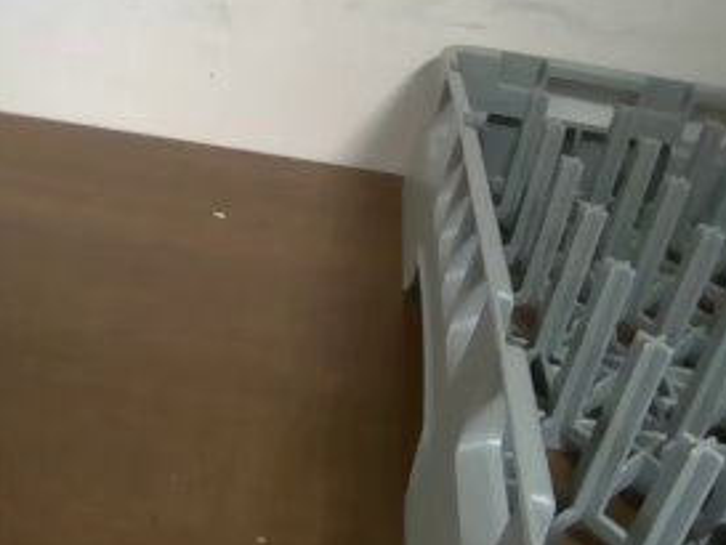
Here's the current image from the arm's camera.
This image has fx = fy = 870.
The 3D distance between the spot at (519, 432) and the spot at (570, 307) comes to 20.2 centimetres.
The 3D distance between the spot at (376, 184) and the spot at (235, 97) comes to 11.6 centimetres.
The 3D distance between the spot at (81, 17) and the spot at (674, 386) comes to 43.0 centimetres.
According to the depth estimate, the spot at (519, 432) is 23.2 centimetres from the camera.
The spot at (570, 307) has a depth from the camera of 42.4 centimetres.
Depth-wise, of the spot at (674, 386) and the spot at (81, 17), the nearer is the spot at (674, 386).
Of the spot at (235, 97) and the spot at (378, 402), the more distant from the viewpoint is the spot at (235, 97).
